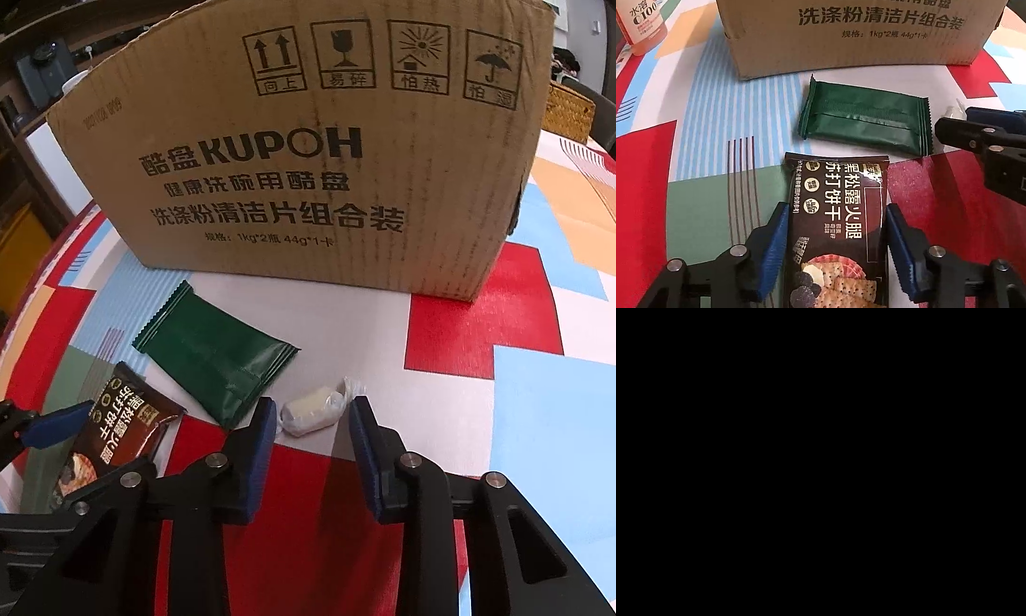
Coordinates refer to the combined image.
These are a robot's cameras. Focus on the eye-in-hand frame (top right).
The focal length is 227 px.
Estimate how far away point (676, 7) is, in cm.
26.5
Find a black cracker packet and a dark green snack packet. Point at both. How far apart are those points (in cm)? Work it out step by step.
Black cracker packet: pixel (837, 254), depth ~ 10.1 cm
Dark green snack packet: pixel (865, 121), depth ~ 15.0 cm
Offset across the image ~ 7.2 cm
Depth offset = 15.0 - 10.1 = 4.9 cm
Distance = sqrt(offset across the image**2 + depth offset**2) = sqrt(7.2**2 + 4.9**2) = 8.7 cm
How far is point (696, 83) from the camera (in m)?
0.17
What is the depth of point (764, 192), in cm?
13.1
